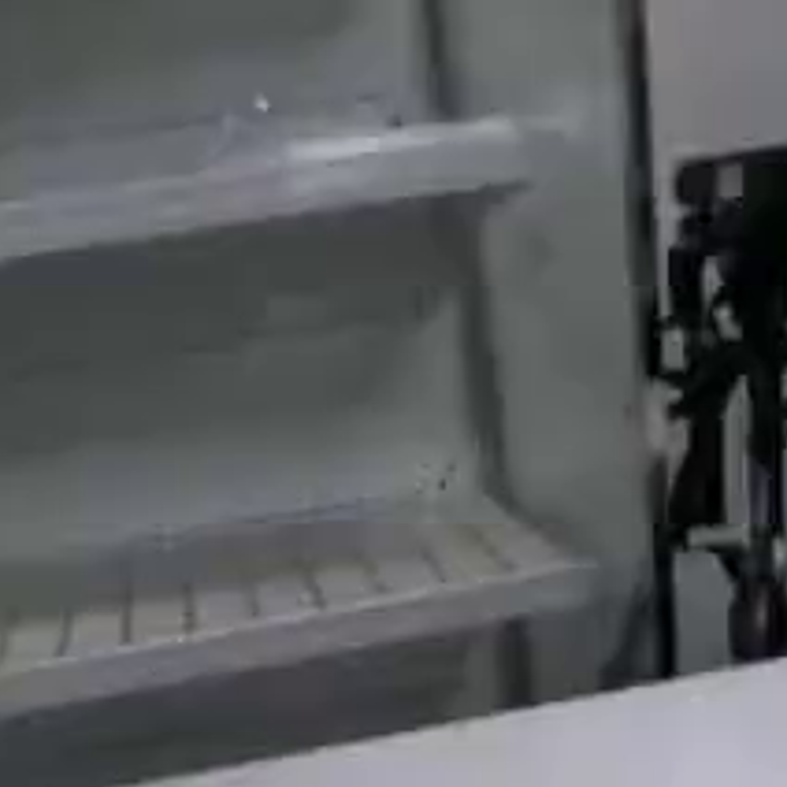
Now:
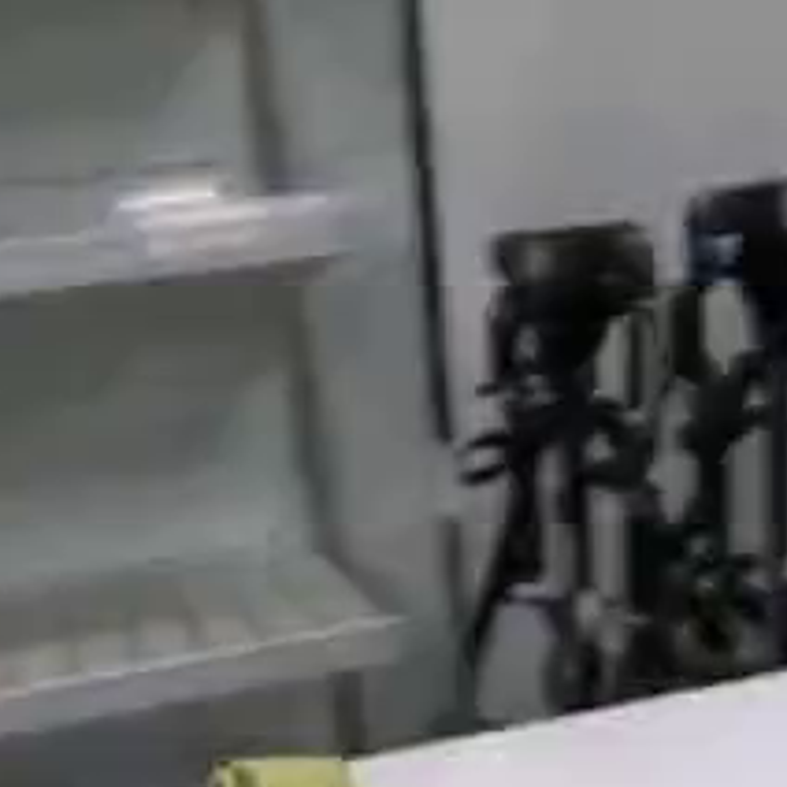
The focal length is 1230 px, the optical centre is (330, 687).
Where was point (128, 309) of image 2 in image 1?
[298, 248]
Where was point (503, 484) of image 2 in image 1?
[684, 423]
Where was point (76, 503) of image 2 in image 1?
[244, 446]
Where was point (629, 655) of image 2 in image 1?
out of view
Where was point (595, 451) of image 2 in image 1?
out of view
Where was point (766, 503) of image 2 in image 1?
out of view
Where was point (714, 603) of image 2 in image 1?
out of view
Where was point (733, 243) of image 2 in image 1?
out of view
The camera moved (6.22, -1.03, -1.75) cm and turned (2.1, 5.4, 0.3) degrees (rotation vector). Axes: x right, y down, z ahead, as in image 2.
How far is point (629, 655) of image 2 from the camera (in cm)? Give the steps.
Same point in image 1: out of view, so can't triangulate
Depth: about 124.3 cm
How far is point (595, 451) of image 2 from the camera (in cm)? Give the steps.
Same point in image 1: out of view, so can't triangulate
Depth: about 124.0 cm
